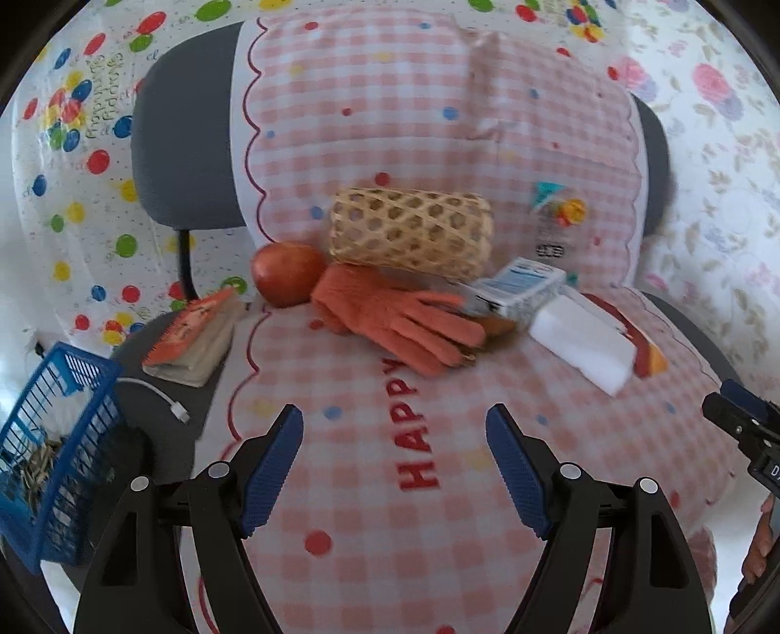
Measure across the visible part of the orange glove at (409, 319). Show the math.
Real size ~ 13.1 cm
Edge pixels: (322, 276), (464, 347)
Apparent size = sqrt((464 - 322)**2 + (347 - 276)**2) = 159 px
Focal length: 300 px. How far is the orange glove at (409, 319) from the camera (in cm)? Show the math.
Depth = focal length * real size / apparent size = 300 * 13.1 / 159 = 24.7 cm
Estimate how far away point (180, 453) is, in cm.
16.0
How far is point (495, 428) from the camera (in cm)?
10.2
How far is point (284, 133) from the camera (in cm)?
23.7
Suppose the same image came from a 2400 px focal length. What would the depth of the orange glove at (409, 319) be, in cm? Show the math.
Depth = focal length * real size / apparent size = 2400 * 13.1 / 159 = 197.7 cm
